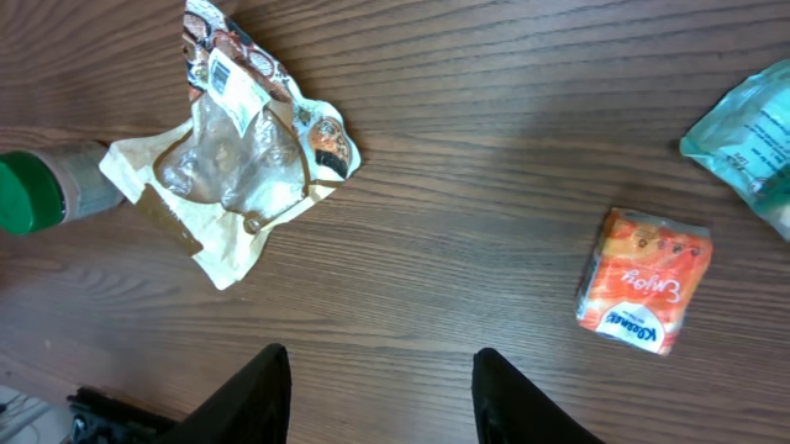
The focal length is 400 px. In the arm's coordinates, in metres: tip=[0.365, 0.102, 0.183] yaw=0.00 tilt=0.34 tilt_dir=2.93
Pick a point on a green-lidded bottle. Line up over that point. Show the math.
Green-lidded bottle: at (36, 191)
Going straight down, the gripper lands at: (488, 177)
Offset right in the picture ≈ -0.339 m
Offset up in the picture ≈ -0.023 m
Picture right, in the arm's axes = (cos(yaw), sin(yaw)) = (cos(0.00), sin(0.00)) = (1.000, 0.000)
Picture up, in the arm's axes = (-sin(yaw), cos(yaw)) = (0.000, 1.000)
Move = offset right × picture right + offset up × picture up = -0.339 × (1.000, 0.000) + (-0.023) × (0.000, 1.000) = (-0.339, -0.023) m
Goal = tip + move = (0.365, 0.102) + (-0.339, -0.023) = (0.026, 0.079) m
Length of the move = √((-0.339)² + (-0.023)²) = 0.340 m
Lined up before the move (within 0.02 m)? 0.340 ≥ 0.02, so no
